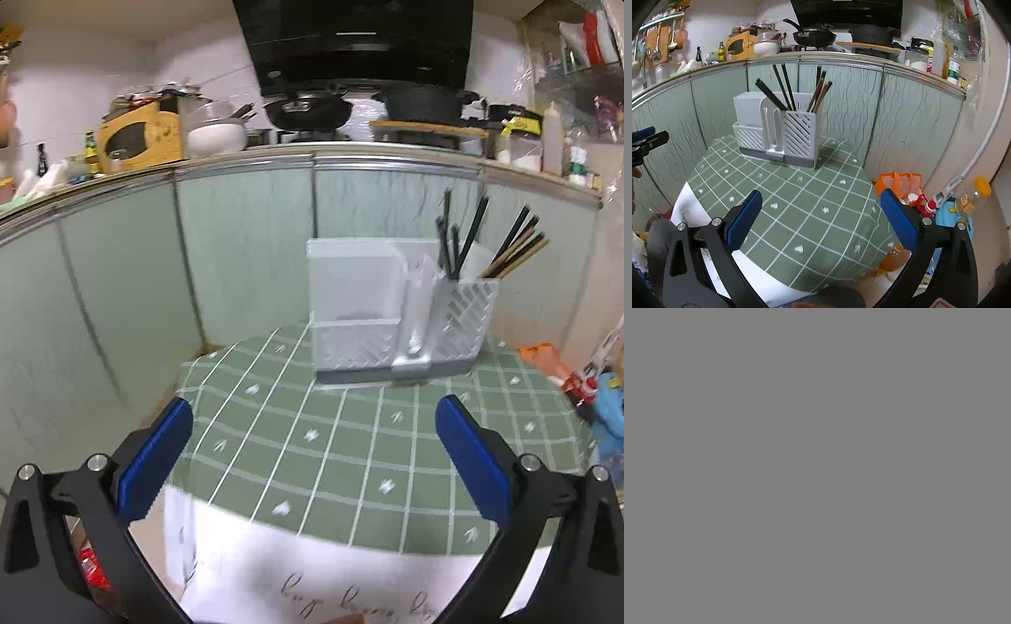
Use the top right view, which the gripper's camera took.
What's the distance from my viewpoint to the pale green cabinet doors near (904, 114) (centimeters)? ~59.6 cm.
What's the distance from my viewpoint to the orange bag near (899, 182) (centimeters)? ~62.7 cm.
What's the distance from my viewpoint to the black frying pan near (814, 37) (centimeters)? ~75.5 cm.
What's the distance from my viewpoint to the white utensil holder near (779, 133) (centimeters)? ~34.3 cm.
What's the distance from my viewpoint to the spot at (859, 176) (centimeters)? ~38.7 cm.
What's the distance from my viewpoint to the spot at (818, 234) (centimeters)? ~24.6 cm.
